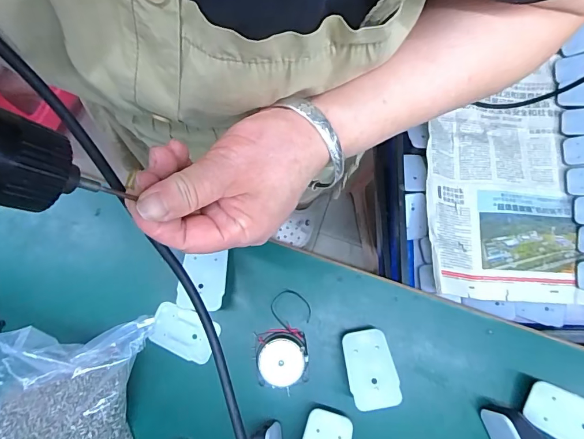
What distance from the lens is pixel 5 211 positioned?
44.6cm

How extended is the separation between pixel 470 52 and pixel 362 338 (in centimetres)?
26.5

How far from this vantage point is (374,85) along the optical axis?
226 millimetres

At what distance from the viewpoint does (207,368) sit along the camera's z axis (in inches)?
16.13

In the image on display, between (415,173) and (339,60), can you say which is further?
(415,173)

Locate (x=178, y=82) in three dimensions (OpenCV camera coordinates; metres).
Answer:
(-0.064, -0.077, 0.225)

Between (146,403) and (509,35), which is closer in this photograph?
(509,35)

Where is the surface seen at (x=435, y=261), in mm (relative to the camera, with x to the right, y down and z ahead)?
(200, 58, 558)

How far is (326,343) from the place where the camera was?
413 millimetres

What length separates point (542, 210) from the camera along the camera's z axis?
0.60 metres

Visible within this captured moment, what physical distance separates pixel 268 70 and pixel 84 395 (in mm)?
334

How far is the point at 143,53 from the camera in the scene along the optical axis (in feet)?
0.71

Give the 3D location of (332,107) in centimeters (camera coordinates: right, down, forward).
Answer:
(2.3, -6.2, 22.1)

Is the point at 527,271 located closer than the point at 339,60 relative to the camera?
No

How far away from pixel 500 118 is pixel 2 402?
0.73 meters

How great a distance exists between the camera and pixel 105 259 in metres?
0.44

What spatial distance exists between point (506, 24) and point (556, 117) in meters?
0.50

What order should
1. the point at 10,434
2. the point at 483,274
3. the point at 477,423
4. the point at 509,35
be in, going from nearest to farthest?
the point at 509,35, the point at 10,434, the point at 477,423, the point at 483,274

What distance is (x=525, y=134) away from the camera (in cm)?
63.7

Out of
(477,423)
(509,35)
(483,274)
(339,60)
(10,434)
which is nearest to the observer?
(339,60)

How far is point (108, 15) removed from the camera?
0.21 m

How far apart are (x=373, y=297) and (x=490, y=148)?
356mm

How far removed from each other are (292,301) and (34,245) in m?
0.29
